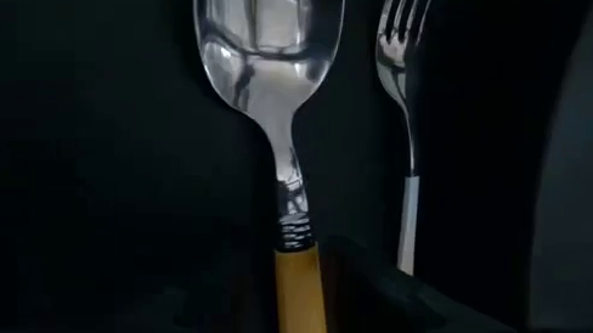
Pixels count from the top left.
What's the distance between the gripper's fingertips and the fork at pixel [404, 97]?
2.5 in

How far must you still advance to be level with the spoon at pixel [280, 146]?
0.3 in

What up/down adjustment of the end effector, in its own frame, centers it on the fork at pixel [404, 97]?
up: 1.5 in

